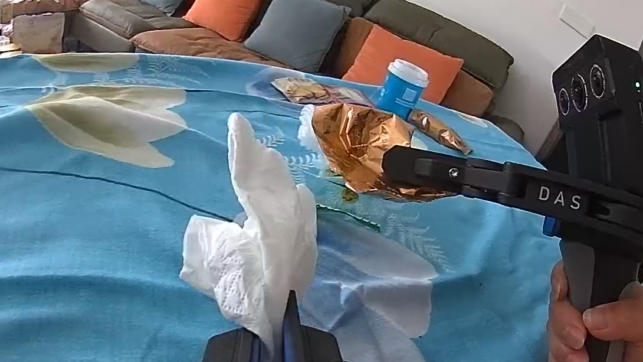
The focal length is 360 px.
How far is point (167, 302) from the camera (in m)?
0.168
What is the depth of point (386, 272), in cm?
23.5
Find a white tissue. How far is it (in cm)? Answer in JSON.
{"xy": [250, 265], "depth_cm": 11.0}
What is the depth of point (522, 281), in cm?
27.0
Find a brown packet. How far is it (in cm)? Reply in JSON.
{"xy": [354, 134], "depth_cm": 20.2}
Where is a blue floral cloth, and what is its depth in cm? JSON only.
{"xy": [7, 276], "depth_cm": 14.0}
